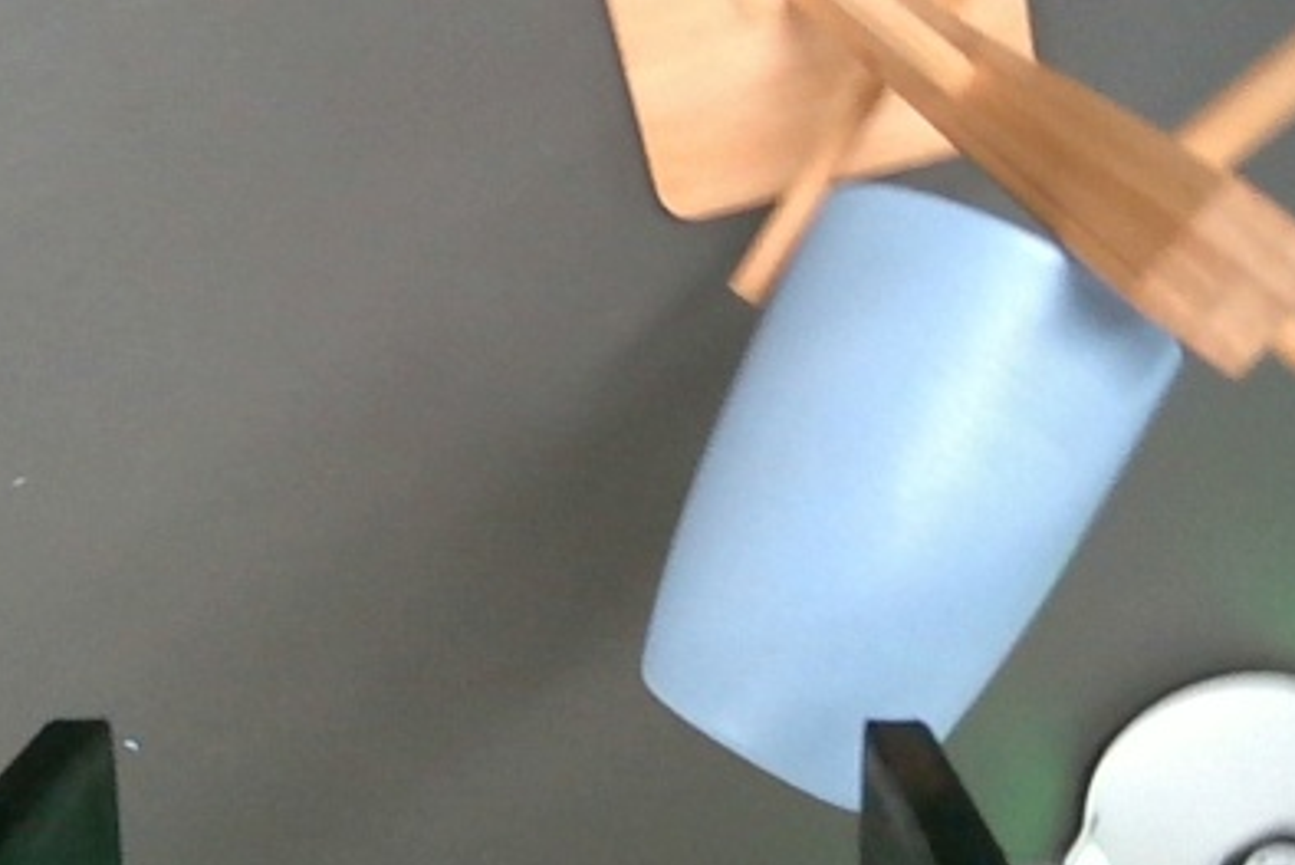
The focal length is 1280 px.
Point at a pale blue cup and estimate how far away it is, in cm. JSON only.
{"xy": [944, 396], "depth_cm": 22.3}
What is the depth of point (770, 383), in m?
0.245
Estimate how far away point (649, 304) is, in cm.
55.9
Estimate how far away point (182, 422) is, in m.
0.581
